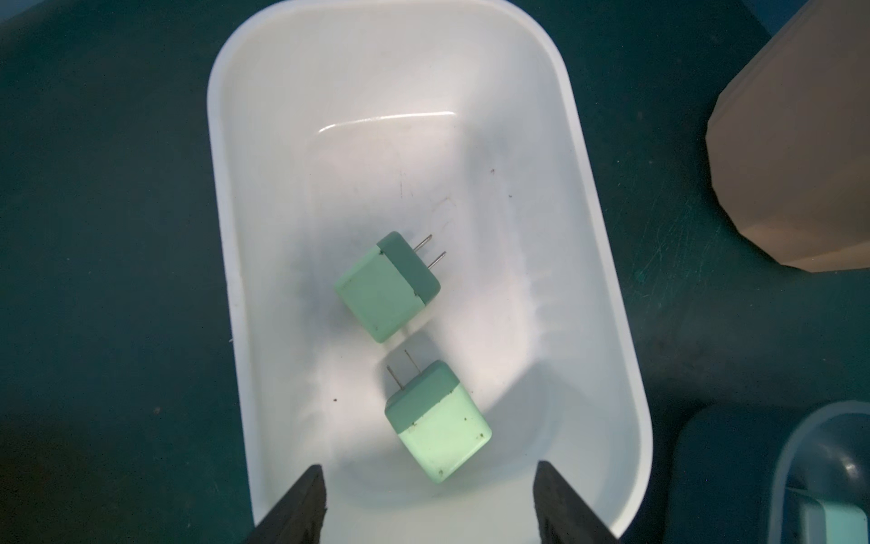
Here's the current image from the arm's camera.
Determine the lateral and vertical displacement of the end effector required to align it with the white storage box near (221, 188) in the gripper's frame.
The sideways and vertical offset from the gripper's axis to the white storage box near (221, 188) is 8.3 cm to the left and 6.7 cm up.
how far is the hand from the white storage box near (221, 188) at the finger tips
The white storage box near (221, 188) is 12.3 cm away.
